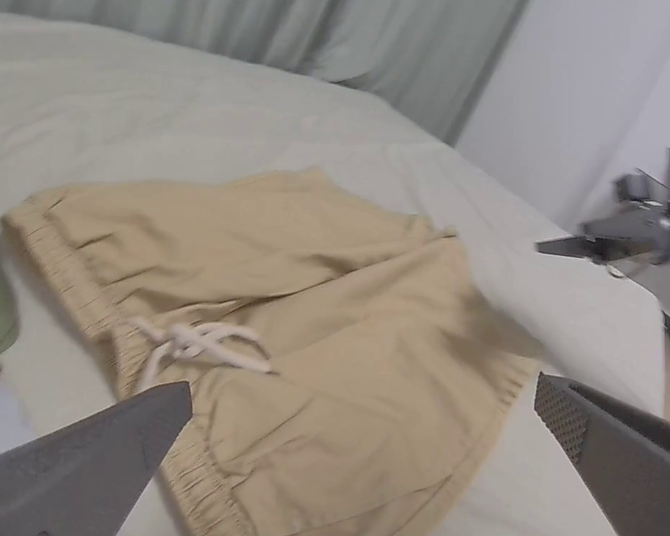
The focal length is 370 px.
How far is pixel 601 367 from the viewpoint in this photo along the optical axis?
0.492 meters

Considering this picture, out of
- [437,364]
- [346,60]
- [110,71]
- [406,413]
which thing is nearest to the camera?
[406,413]

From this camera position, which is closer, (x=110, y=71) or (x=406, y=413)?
(x=406, y=413)

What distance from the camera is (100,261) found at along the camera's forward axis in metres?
0.245

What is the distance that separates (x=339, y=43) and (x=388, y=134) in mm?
551

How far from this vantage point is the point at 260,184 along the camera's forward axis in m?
0.476

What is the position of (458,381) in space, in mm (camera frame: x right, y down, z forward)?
(119, 113, 350)

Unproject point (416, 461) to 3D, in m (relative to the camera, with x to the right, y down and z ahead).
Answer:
(0.058, 0.145, 0.262)

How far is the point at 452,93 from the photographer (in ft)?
6.283

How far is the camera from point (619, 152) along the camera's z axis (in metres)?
1.942

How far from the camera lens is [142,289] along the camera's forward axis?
24.8cm

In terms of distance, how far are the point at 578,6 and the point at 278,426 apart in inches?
94.67

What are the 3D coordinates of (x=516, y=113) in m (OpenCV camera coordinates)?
(1.077, -0.882, 1.905)

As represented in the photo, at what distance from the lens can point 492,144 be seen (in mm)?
2047

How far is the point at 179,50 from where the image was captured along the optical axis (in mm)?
927

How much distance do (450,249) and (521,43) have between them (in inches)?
78.69

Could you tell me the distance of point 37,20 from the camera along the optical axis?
0.655m

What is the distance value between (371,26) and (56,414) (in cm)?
158.1

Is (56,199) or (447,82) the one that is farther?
(447,82)

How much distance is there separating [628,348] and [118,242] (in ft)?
2.629

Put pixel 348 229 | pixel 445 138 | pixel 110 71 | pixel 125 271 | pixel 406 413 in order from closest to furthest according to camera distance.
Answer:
1. pixel 125 271
2. pixel 406 413
3. pixel 348 229
4. pixel 110 71
5. pixel 445 138

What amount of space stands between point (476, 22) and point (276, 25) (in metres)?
1.150
